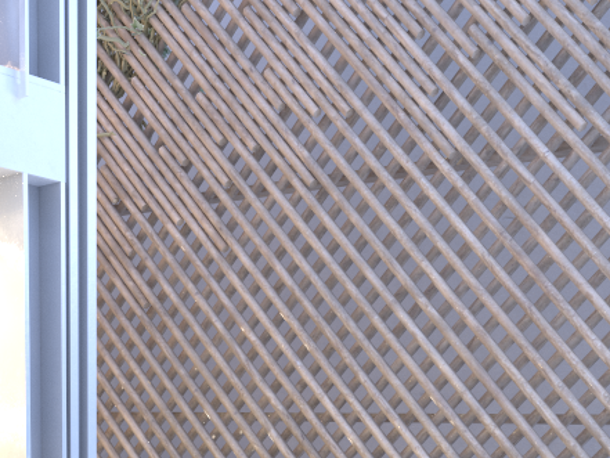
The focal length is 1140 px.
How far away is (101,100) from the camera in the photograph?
4.77m

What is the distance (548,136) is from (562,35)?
1434 millimetres

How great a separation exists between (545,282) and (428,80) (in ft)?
2.48

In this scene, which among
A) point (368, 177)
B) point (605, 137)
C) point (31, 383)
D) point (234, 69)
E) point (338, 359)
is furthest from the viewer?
point (338, 359)

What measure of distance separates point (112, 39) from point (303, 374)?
4.83 feet

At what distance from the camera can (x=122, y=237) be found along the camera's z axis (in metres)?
4.61

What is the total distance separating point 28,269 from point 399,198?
189 cm

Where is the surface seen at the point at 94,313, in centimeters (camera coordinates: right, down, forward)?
(-40, 16, 227)

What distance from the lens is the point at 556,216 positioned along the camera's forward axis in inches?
139

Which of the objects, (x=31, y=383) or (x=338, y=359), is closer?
(x=31, y=383)

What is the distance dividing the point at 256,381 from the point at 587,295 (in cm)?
124

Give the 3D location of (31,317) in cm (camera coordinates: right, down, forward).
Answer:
(-52, 16, 225)

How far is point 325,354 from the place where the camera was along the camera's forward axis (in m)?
4.02

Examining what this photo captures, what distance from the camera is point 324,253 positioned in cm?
402

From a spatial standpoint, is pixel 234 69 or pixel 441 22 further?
pixel 234 69

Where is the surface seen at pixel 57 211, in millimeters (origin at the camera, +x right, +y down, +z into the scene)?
(-454, -24, 2258)

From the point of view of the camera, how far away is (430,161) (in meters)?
3.93

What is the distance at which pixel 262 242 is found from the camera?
13.8 ft

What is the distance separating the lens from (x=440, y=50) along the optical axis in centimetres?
551

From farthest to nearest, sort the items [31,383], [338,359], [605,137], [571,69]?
[338,359], [571,69], [605,137], [31,383]

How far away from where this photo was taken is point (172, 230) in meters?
4.45

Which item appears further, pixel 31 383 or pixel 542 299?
pixel 542 299

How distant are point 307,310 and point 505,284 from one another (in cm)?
74
